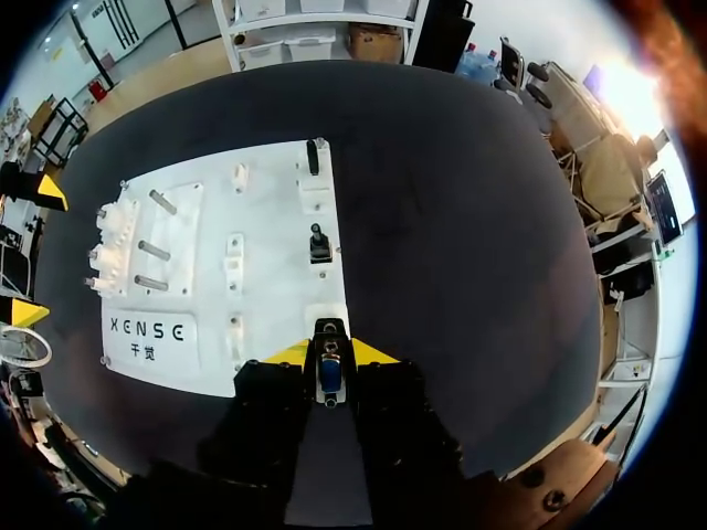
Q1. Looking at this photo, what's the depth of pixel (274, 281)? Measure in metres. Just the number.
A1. 0.191

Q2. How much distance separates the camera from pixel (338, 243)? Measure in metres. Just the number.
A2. 0.201

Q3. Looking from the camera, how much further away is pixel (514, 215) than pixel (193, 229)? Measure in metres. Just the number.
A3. 0.031

